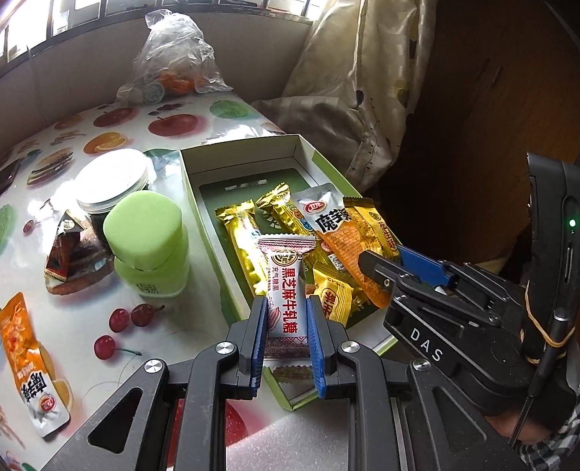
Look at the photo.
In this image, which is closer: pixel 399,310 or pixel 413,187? Pixel 399,310.
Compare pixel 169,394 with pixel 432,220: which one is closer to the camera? Pixel 169,394.
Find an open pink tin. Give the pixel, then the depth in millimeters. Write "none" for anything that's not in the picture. none
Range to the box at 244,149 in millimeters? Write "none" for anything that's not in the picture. 251 millimeters.
